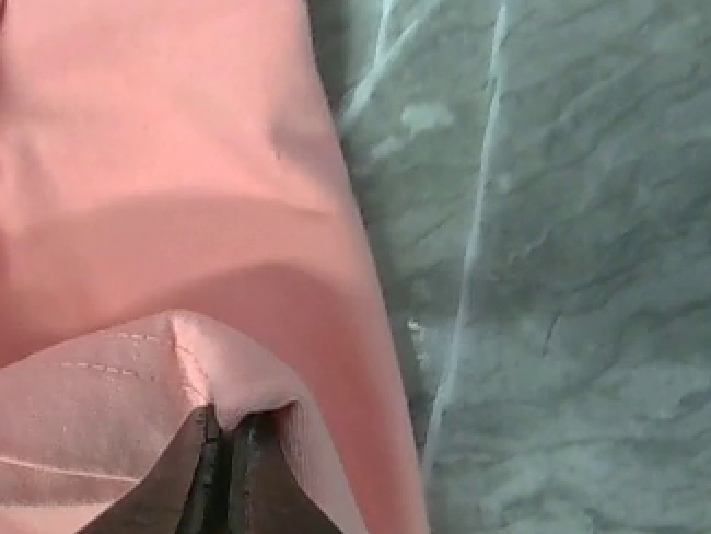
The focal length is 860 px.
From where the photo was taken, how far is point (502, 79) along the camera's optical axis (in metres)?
0.158

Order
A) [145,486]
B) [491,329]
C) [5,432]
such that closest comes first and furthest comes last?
[145,486], [5,432], [491,329]

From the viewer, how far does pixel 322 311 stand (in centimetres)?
16.6

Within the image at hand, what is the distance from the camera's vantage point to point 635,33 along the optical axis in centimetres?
15.1

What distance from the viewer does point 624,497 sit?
0.590 ft

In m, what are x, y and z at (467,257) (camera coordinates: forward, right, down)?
(0.170, 0.021, -0.002)

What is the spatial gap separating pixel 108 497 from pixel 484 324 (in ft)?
0.261

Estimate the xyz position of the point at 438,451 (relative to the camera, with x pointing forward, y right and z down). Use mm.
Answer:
(186, 18, 40)

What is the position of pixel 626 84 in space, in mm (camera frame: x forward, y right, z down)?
(154, 46, -31)

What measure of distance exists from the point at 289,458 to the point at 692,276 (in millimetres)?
80

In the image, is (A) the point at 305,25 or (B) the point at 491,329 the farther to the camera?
(B) the point at 491,329

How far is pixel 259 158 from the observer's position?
0.159 meters

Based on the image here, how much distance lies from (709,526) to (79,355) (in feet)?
0.424

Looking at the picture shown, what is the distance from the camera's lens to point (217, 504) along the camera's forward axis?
10.1 centimetres

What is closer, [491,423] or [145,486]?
[145,486]

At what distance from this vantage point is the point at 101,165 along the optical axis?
0.169 metres

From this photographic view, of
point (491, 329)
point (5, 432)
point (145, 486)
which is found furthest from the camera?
point (491, 329)

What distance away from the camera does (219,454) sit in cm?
11.7

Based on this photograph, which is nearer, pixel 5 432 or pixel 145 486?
pixel 145 486

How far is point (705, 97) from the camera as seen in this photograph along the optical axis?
0.499 feet

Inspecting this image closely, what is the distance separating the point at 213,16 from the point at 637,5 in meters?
0.071

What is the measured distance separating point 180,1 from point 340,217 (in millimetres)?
48
